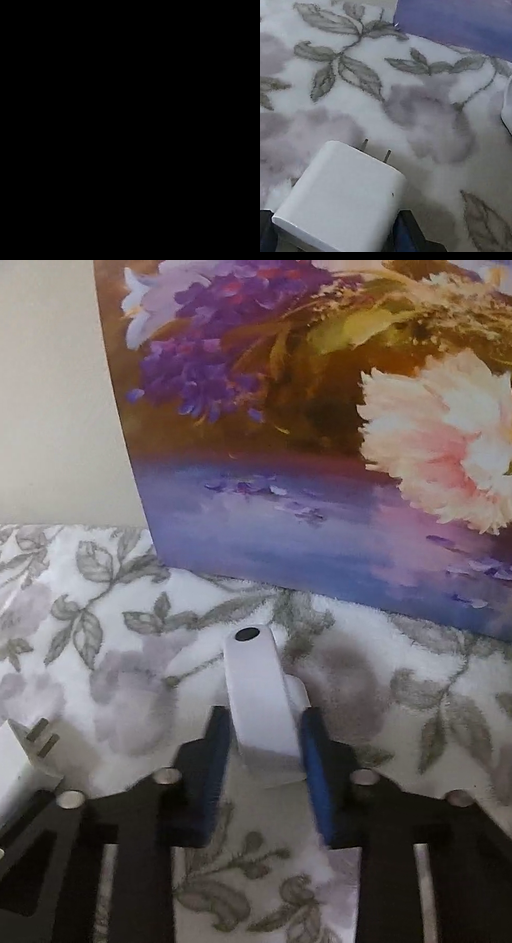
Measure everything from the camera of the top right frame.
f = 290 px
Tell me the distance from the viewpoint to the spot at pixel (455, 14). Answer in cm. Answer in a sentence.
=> The camera sees the spot at pixel (455, 14) at a depth of 20.9 cm.
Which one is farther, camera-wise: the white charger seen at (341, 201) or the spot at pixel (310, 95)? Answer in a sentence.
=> Of the white charger seen at (341, 201) and the spot at pixel (310, 95), the more distant from the viewpoint is the spot at pixel (310, 95).
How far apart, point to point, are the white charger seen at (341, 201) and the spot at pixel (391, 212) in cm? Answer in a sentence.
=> The actual distance between the white charger seen at (341, 201) and the spot at pixel (391, 212) is close to 1.9 cm.
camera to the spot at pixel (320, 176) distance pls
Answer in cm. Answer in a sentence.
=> In this image, the depth of the spot at pixel (320, 176) is roughly 10.7 cm.
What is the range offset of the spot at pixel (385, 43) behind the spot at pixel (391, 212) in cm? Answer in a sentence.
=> The depth offset of the spot at pixel (385, 43) relative to the spot at pixel (391, 212) is 10.1 cm.
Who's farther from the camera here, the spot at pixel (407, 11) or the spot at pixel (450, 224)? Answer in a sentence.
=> Out of the spot at pixel (407, 11) and the spot at pixel (450, 224), the one further from the camera is the spot at pixel (407, 11).
